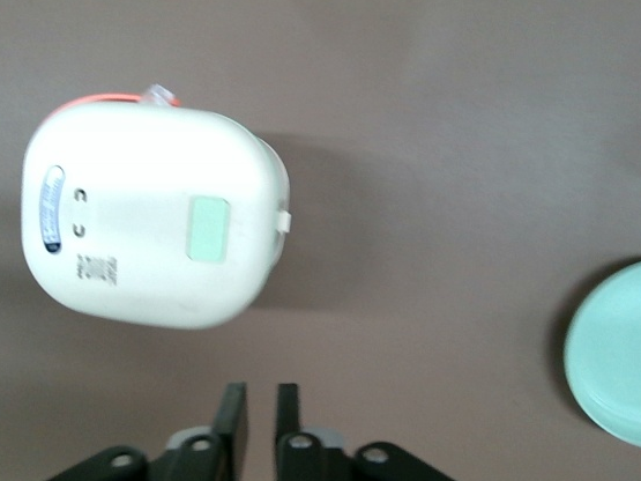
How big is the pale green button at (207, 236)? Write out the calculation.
Real size ≈ 4.5 cm
Edge pixels: (205, 261), (211, 197)
Size in pixels = √((211 − 205)² + (261 − 197)²) = 64 px
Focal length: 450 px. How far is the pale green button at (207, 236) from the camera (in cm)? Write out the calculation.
Distance = focal length × real size / size in pixels = 450 × 4.5 / 64 = 31.6 cm
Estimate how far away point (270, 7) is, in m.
0.46
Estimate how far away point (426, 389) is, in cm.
49.4
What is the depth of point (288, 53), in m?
0.46
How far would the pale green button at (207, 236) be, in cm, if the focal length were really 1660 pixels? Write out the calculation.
Distance = focal length × real size / size in pixels = 1660 × 4.5 / 64 = 116.7 cm
